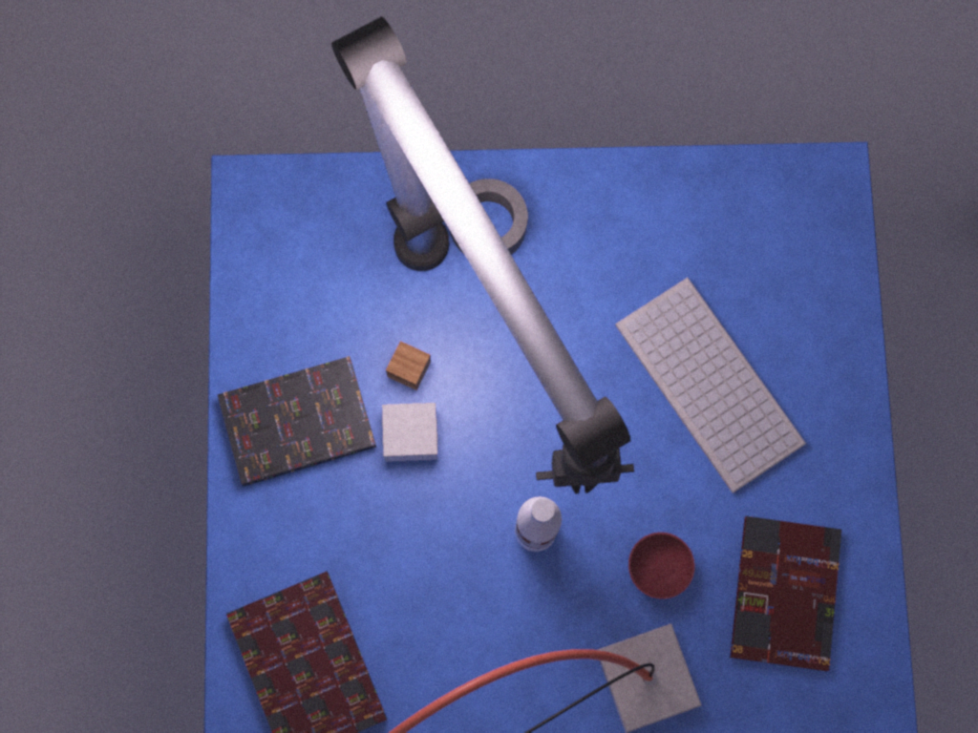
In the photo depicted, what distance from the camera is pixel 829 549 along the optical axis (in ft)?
7.36

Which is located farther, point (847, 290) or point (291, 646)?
point (847, 290)

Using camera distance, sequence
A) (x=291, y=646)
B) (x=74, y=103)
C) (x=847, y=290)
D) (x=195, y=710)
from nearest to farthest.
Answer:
(x=291, y=646) → (x=847, y=290) → (x=195, y=710) → (x=74, y=103)

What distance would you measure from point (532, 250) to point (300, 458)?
1.529ft

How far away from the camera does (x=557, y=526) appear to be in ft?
6.92

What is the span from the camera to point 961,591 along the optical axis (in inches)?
117.58

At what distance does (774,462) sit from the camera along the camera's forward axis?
227.1cm

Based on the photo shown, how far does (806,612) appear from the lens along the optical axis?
7.298ft

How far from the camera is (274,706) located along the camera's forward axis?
7.159 feet

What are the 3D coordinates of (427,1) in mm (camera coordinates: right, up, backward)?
(-127, 756, -3240)

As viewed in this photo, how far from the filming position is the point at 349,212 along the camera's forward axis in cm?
236.1

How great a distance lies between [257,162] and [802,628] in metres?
1.06

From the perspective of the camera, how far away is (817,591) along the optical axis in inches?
87.84

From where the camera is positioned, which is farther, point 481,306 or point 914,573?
point 914,573

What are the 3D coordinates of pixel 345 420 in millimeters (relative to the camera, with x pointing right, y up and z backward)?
(-208, -78, -2266)

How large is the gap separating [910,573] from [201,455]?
1.38m

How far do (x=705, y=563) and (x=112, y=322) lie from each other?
4.564 ft
